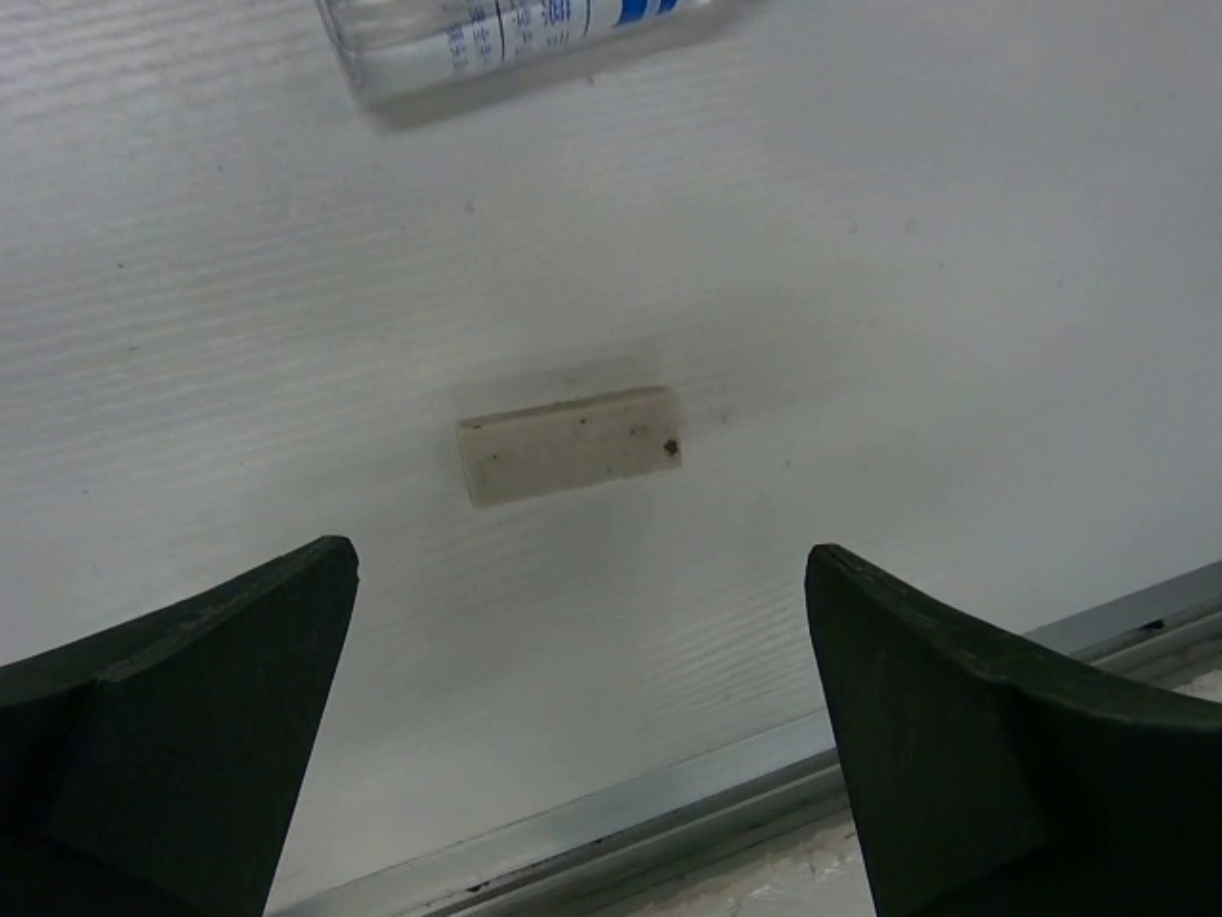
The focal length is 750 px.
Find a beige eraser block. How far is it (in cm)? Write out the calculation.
Location: (527, 453)
Edges: (464, 465), (678, 426)
Apparent size = √((678 − 464)² + (465 − 426)²) = 218 px
Physical size ≈ 5.3 cm
Depth = focal length × physical size / apparent size = 750 × 5.3 / 218 = 18.2 cm
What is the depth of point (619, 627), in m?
0.211
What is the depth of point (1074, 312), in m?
0.219
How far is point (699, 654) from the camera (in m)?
0.221
